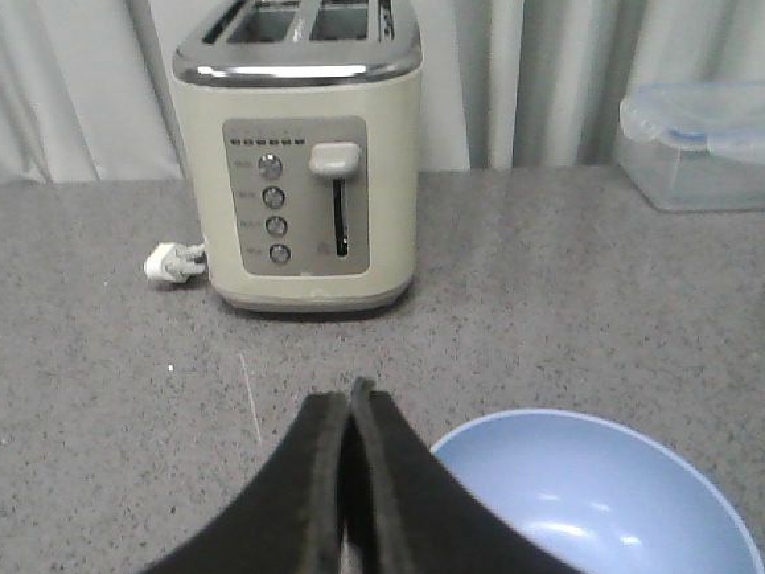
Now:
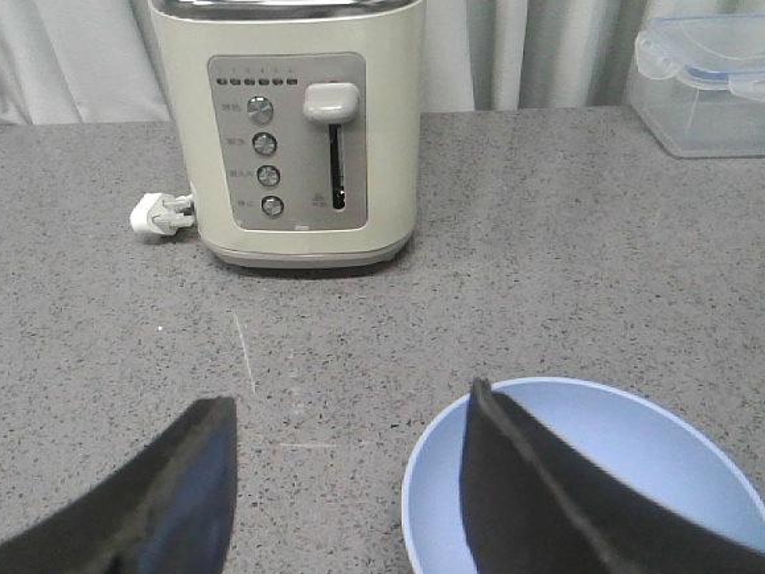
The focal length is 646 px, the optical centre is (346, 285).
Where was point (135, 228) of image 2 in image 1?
[149, 275]
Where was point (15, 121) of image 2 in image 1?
[36, 178]
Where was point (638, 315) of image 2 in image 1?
[628, 356]
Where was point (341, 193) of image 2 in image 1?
[344, 242]
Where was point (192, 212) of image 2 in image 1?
[203, 260]
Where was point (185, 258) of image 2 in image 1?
[196, 303]
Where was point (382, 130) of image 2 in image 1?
[382, 181]
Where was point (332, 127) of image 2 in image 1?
[336, 182]
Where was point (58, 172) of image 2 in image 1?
[76, 225]
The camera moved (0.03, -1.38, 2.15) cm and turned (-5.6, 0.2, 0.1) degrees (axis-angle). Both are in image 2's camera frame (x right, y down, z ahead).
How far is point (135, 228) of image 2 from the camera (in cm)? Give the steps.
Match in image 1: (149, 275)
Lens distortion: small
Corrected for the turn = (149, 275) rotated by (5.6, -0.2, -0.1) degrees = (145, 212)
Shift in y = 212 - 228 = -16 px
Pixels from centre = 212 - 285 = -73 px
Depth = (focal length * move down - pixels from centre * move ahead) / shift = (646 * (-1.38) - (-73) * 2.15) / (-16) = (-891.48 - (-156.95)) / (-16) = -734.53 / (-16) = 45.9 cm
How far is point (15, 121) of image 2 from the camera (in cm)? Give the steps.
Match in image 1: (36, 178)
Lens distortion: small
Corrected for the turn = (36, 178) rotated by (5.6, -0.2, -0.1) degrees = (26, 112)
Shift in x = 26 - 15 = 11 px
Pixels from centre = 26 - 346 = -320 px
Depth = (focal length * move right - pixels from centre * move ahead) / shift = (646 * 0.03 - (-320) * 2.15) / 11 = (19.38 - (-688)) / 11 = 707.38 / 11 = 64.3 cm
